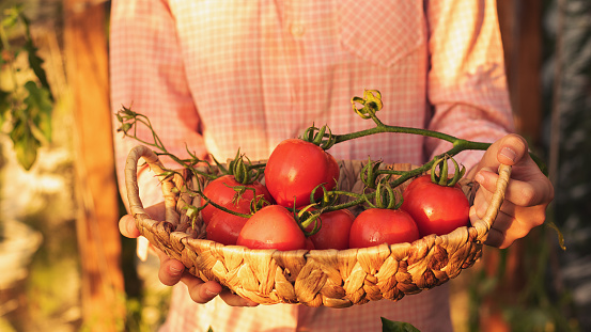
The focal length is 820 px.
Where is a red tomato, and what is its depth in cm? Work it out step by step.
Location: (299, 172)
Edge pixels: (265, 183), (336, 160)
Span in pixels = √((336 - 265)² + (183 - 160)²) = 75 px
Physical span ≈ 7.2 cm
Depth = focal length · physical span / span in pixels = 820 · 7.2 / 75 = 78.7 cm
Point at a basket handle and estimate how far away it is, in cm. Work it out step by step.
Location: (135, 188)
Edge pixels: (134, 147), (166, 220)
Span in pixels = √((166 - 134)² + (220 - 147)²) = 80 px
Physical span ≈ 7.9 cm
Depth = focal length · physical span / span in pixels = 820 · 7.9 / 80 = 81.0 cm
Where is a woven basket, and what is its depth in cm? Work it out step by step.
Location: (311, 264)
Edge pixels: (138, 228), (471, 264)
Span in pixels = √((471 - 138)² + (264 - 228)²) = 335 px
Physical span ≈ 28.8 cm
Depth = focal length · physical span / span in pixels = 820 · 28.8 / 335 = 70.5 cm
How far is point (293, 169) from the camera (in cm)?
79.1
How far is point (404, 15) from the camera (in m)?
0.991
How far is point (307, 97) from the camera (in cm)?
99.6
